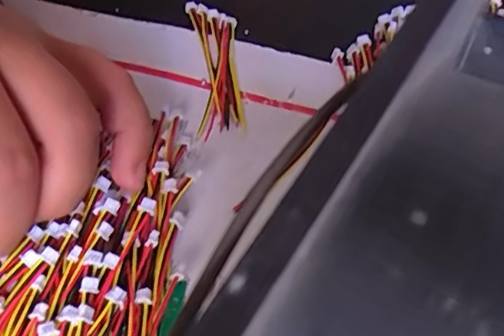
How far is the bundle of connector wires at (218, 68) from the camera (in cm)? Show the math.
Edges: (192, 1), (206, 139)
Real size ≈ 5.9 cm
Apparent size = √((206 − 192)² + (139 − 1)²) = 139 px
Focal length ≈ 540 px
Depth = focal length × real size ÷ apparent size = 540 × 5.9 ÷ 139 = 22.9 cm
